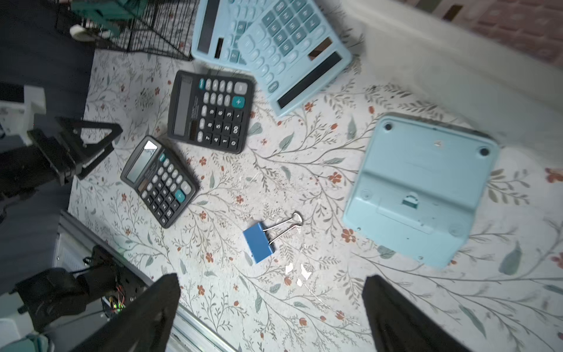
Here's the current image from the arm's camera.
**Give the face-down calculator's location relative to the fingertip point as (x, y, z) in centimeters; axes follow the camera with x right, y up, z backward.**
16.8, 3.3, -12.9

